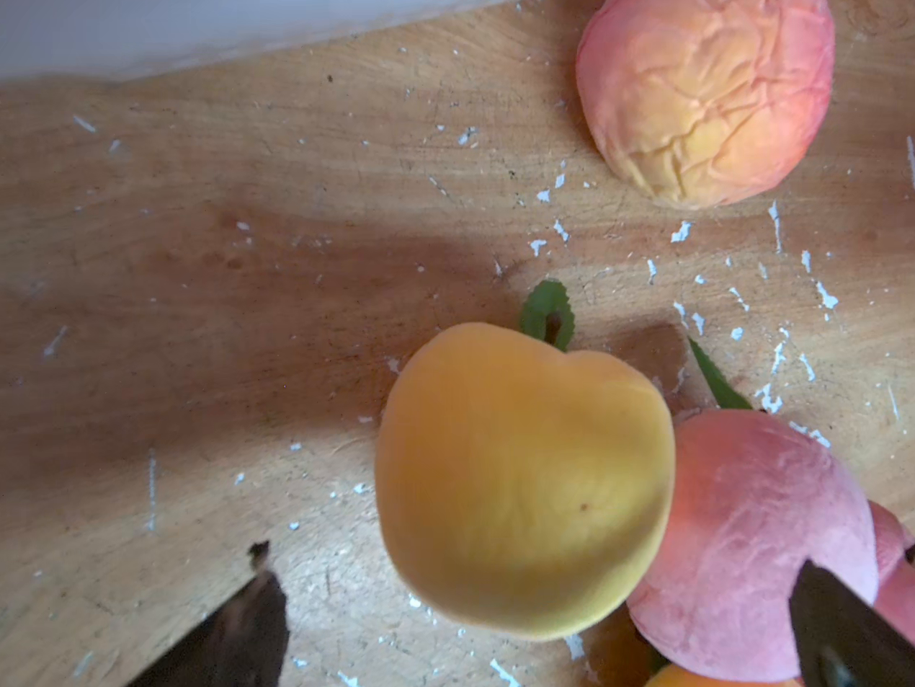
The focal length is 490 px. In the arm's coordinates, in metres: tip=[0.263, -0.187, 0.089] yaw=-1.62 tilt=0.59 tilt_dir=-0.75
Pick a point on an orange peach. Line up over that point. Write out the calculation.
Orange peach: at (708, 45)
Going straight down, the gripper lands at: (510, 582)
Offset right in the picture ≈ 0.057 m
Offset up in the picture ≈ 0.115 m
Picture right, in the arm's axes = (cos(yaw), sin(yaw)) = (cos(-1.62), sin(-1.62)) = (-0.049, -0.999)
Picture up, in the arm's axes = (-sin(yaw), cos(yaw)) = (0.999, -0.049)
Move = offset right · picture right + offset up · picture up = 0.057 · (-0.049, -0.999) + 0.115 · (0.999, -0.049) = (0.112, -0.063) m
New position = tip + move = (0.263, -0.187) + (0.112, -0.063) = (0.375, -0.250) m
Distance to move = √(0.112² + (-0.063)²) = 0.129 m
Lined up before moving (within 0.02 m)? 0.129 ≥ 0.02, so no
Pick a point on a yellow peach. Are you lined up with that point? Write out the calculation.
Yellow peach: at (525, 436)
Going straight down, the gripper lands at: (510, 582)
Offset right in the picture ≈ 0.004 m
Offset up in the picture ≈ 0.028 m
Picture right, in the arm's axes = (cos(yaw), sin(yaw)) = (cos(-1.62), sin(-1.62)) = (-0.049, -0.999)
Picture up, in the arm's axes = (-sin(yaw), cos(yaw)) = (0.999, -0.049)
Move = offset right · picture right + offset up · picture up = 0.004 · (-0.049, -0.999) + 0.028 · (0.999, -0.049) = (0.028, -0.005) m
New position = tip + move = (0.263, -0.187) + (0.028, -0.005) = (0.291, -0.192) m
Distance to move = √(0.028² + (-0.005)²) = 0.028 m
Lined up (within 0.02 m)? 0.028 ≥ 0.02, so no
